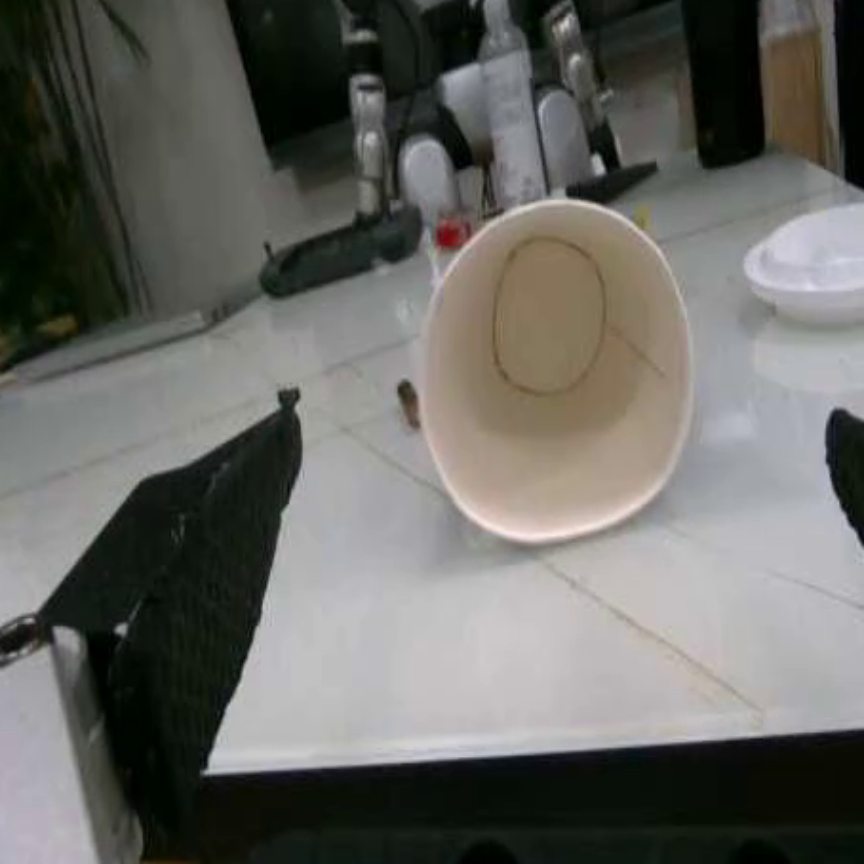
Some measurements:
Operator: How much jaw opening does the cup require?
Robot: 0.1 m.
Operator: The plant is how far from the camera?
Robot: 2.4 m.
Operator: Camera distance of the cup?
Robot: 0.3 m.
